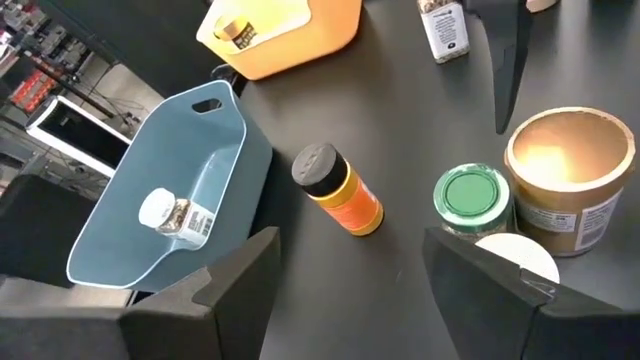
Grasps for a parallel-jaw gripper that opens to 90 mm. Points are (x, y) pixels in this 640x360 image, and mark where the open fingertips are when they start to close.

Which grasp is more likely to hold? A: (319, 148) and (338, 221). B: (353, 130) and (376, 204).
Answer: A

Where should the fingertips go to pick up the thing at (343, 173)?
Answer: [[304, 205], [357, 156]]

